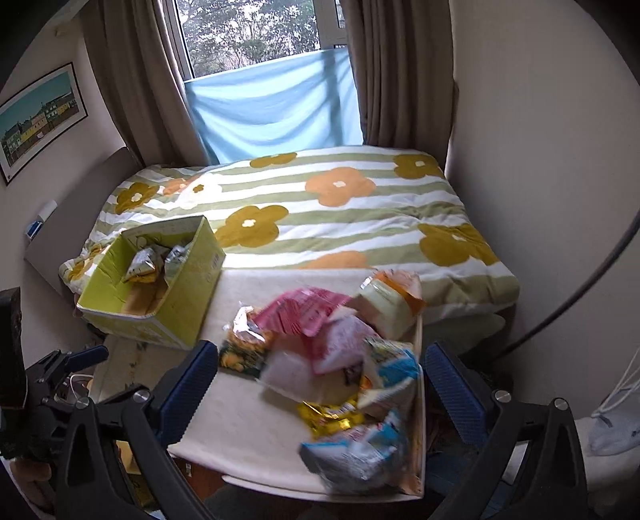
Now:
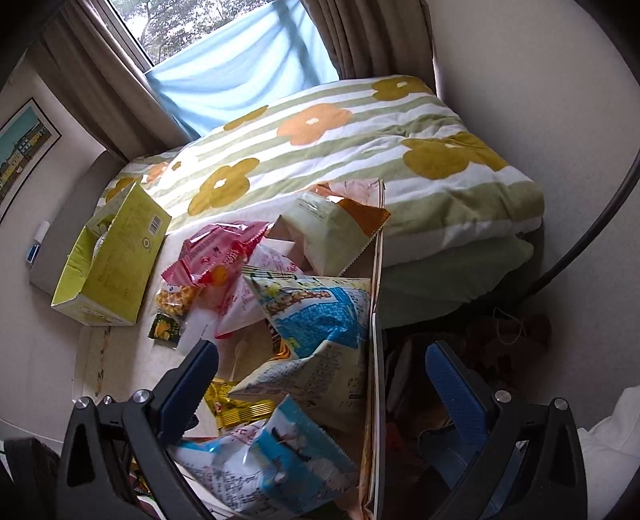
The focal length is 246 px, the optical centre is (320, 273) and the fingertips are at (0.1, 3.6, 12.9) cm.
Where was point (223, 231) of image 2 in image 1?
[319, 298]
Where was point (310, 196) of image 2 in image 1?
[381, 285]
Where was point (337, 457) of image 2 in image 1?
[405, 443]
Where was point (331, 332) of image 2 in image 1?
[412, 374]
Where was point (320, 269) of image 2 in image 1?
[388, 335]
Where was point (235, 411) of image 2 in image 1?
[335, 423]
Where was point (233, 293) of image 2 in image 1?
[325, 344]
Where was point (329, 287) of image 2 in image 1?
[402, 349]
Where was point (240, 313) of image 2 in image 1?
[337, 360]
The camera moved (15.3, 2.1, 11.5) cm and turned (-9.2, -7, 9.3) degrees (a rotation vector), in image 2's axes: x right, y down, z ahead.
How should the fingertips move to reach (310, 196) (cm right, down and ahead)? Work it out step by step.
Match in image 1: (381, 285)
Lens distortion: small
With the camera's turn undone = (381, 285) rotated by (9.2, 7, -9.3) degrees = (413, 232)
Parallax in x = 413 - 310 = 103 px
Pixels from centre = 413 - 320 = 93 px
Depth = (focal length × move right - pixels from centre × move ahead) / parallax = (246 × 15.3 - 93 × 11.5) / 103 = (3763.8 - 1069.5) / 103 = 2694.3 / 103 = 26.2 cm
Right of the camera ≈ -1.1 cm
Down from the camera ≈ -8.5 cm
Offset = (right, down, depth) - fingertips = (-1.1, -8.5, 26.2) - (0.1, 3.6, 12.9) = (-1.2, -12.1, 13.3) cm
Between the fingers? no
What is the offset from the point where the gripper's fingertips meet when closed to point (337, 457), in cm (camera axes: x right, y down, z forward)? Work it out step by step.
Match in image 1: (405, 443)
Lens distortion: too large to triangulate
Estimated depth ≈ 12.1 cm
Right of the camera ≈ 1.0 cm
Down from the camera ≈ 11.4 cm
Offset = (right, down, depth) - fingertips = (1.0, 11.4, 12.1) - (0.1, 3.6, 12.9) = (0.9, 7.8, -0.8) cm
Between the fingers? no
